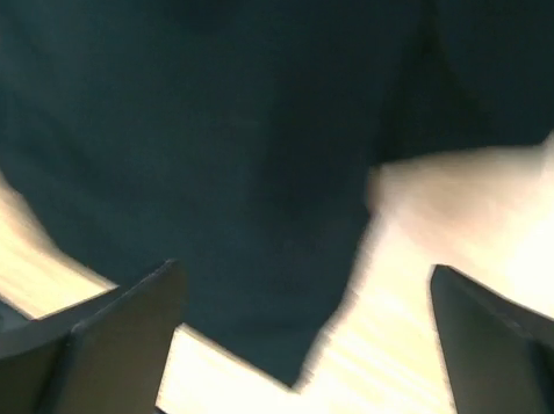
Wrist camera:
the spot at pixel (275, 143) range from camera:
234 millimeters
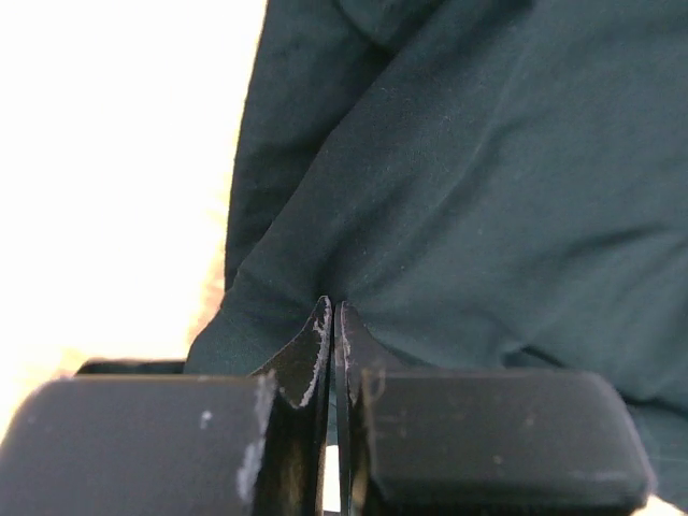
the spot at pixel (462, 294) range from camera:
191 millimeters
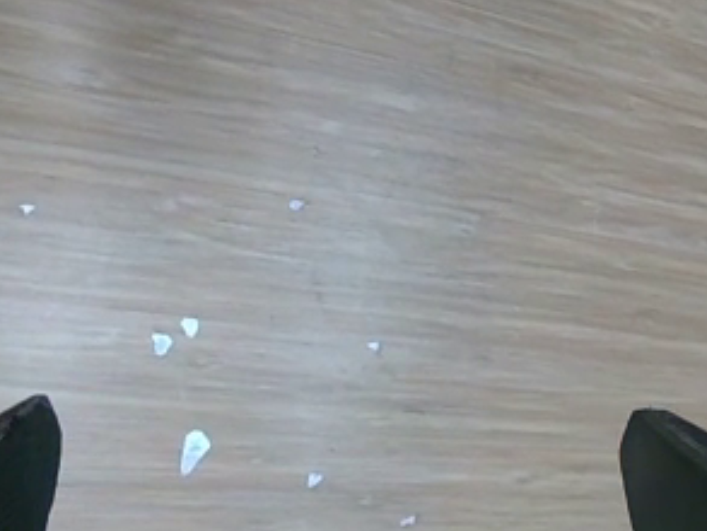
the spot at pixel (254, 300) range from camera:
311 millimeters
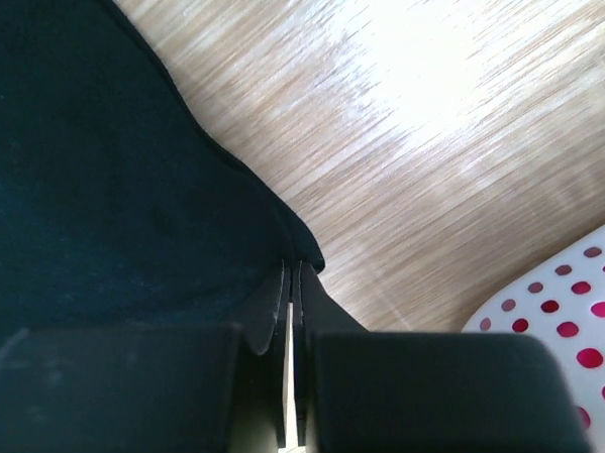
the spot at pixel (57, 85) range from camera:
114 millimeters
